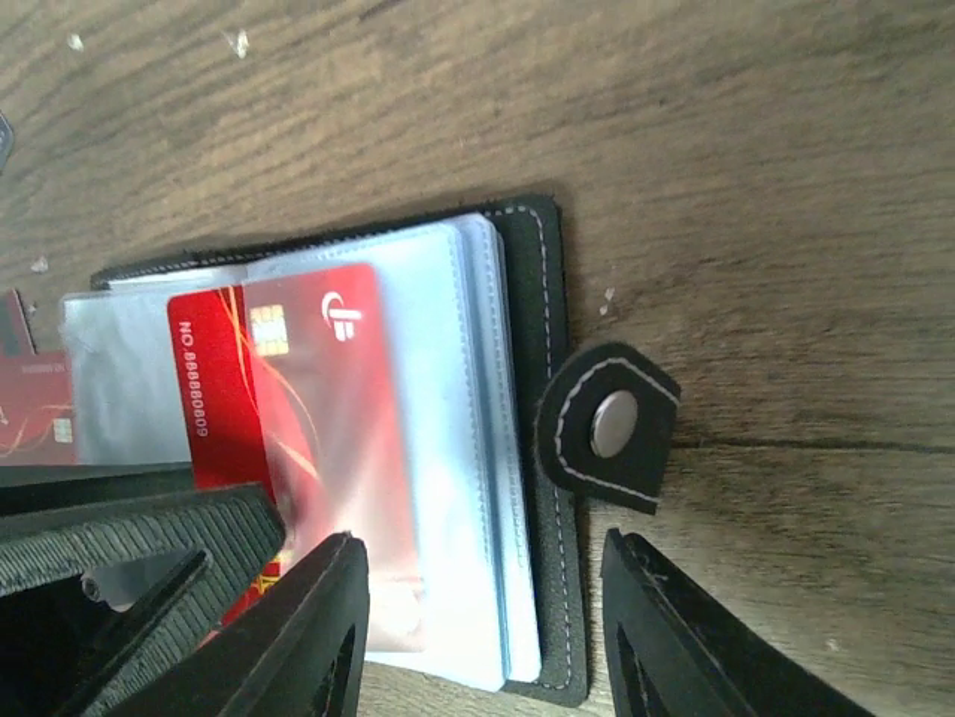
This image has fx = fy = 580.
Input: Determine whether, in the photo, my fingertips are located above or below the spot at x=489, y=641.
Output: above
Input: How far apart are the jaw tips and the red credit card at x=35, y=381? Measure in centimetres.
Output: 19.9
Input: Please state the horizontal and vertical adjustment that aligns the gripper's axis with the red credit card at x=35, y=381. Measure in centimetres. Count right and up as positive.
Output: [-16.3, -2.5]
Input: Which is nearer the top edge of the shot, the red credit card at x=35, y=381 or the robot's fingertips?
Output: the red credit card at x=35, y=381
